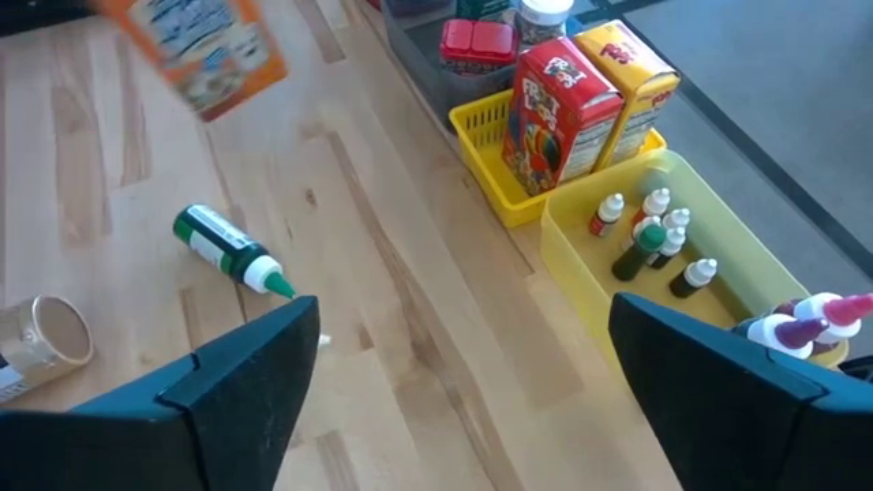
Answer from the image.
- Mirror this picture across its vertical midline: is the orange packet located at 208,42 now right or left of centre?
- right
- Quick one, camera's view: which side of the orange packet located at 208,42 is closer to the gripper, left or right?
- right
